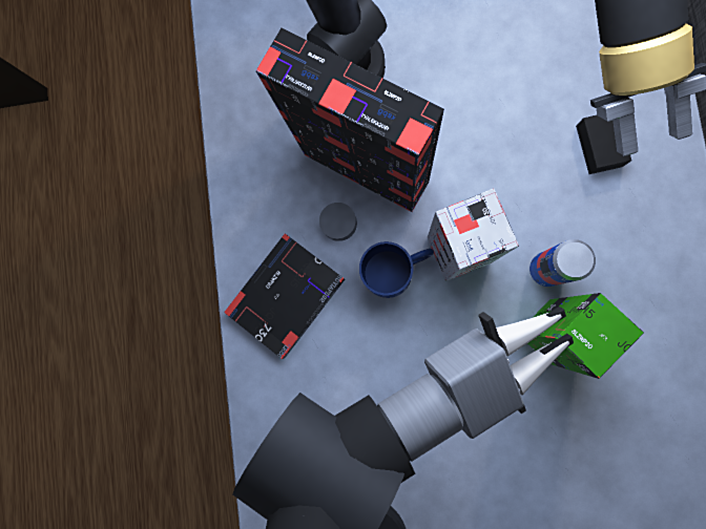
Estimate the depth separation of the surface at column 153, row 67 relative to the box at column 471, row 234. 124.1 cm.
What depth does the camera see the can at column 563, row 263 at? 68.5 cm.
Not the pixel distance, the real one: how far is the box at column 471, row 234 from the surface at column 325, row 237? 28.8 cm.
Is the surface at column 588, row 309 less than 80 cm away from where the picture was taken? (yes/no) Yes.
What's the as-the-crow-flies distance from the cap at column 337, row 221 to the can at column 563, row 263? 32.9 cm.
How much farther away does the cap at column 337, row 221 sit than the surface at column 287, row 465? 41.7 cm.
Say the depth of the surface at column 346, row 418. 44.6 cm.
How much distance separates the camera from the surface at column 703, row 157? 81.4 cm.
